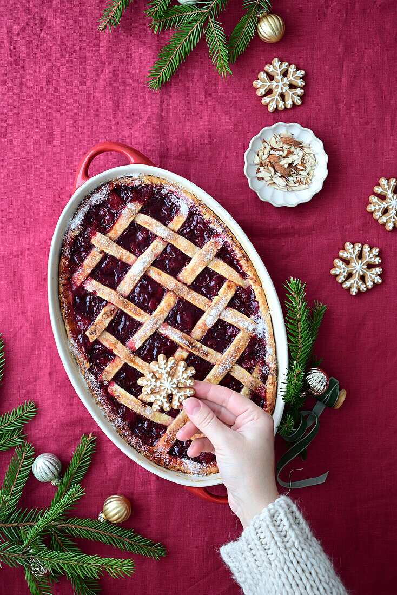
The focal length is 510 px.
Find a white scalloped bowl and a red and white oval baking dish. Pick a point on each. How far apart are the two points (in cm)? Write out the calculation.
White scalloped bowl: at (277, 193), depth ≈ 50.8 cm
Red and white oval baking dish: at (59, 326), depth ≈ 47.5 cm
Difference across the image ≈ 24.6 cm
Depth difference = 50.8 − 47.5 = 3.3 cm
Distance = √(difference across the image² + depth difference²) = √(24.6² + 3.3²) = 24.8 cm
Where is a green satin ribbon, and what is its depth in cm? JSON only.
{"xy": [308, 436], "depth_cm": 49.5}
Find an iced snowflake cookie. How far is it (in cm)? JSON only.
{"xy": [166, 383], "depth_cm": 46.6}
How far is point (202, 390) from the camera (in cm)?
46.6
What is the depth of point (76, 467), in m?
0.506
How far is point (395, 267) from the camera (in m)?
0.528
